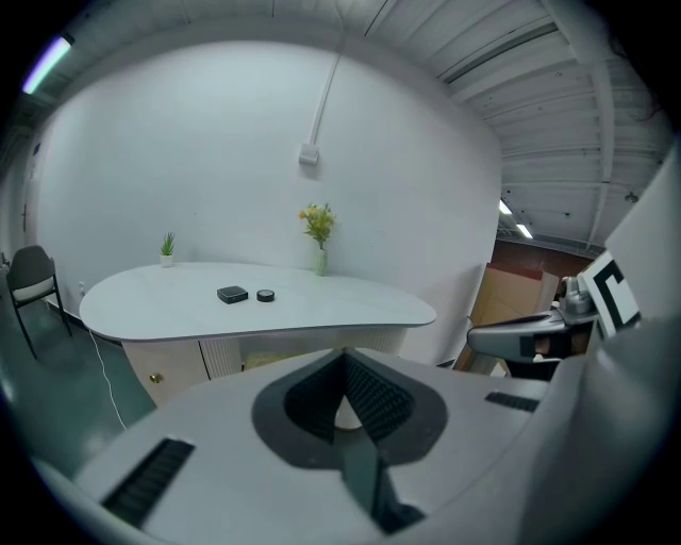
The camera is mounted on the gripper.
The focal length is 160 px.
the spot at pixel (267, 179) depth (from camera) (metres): 0.66
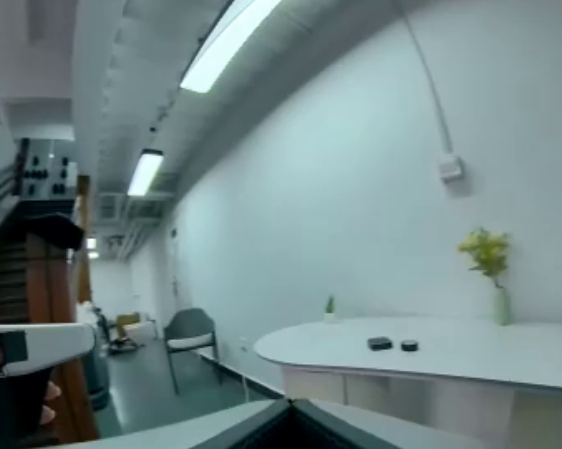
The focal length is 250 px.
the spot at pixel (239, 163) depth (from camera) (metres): 1.91
